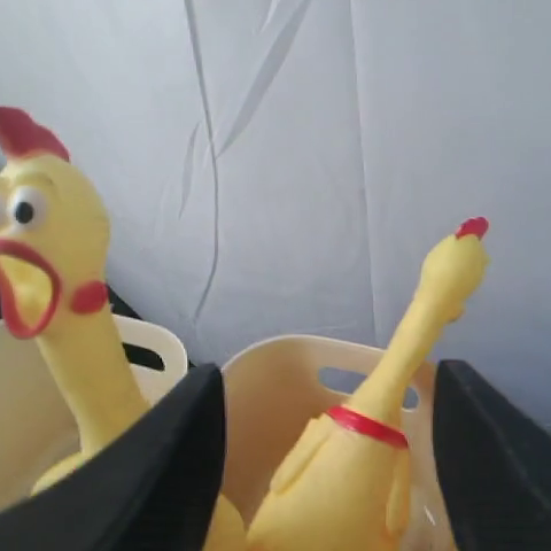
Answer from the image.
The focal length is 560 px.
- Looking at the image, does the whole rubber chicken near (40, 215) sit to the right of the end effector?
- No.
- how far is the whole rubber chicken near (40, 215) in front of gripper along the direction its pointing
[cm] No need to be exact.
- About 6 centimetres.
- Find how much the whole rubber chicken near (40, 215) is above or below the end effector axis, per the wrist camera. [cm] No need to be exact.
- Up by 2 centimetres.
